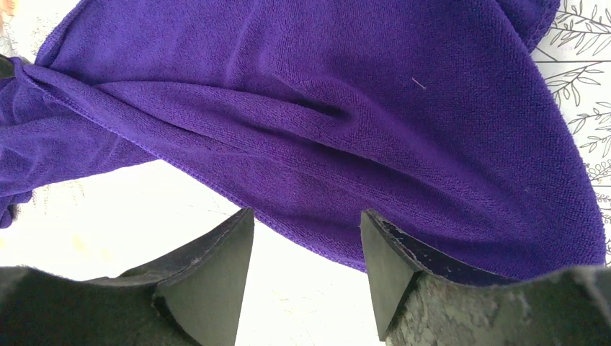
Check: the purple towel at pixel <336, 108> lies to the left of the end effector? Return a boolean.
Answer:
False
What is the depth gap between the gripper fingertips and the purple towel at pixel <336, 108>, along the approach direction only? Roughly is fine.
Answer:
6 cm
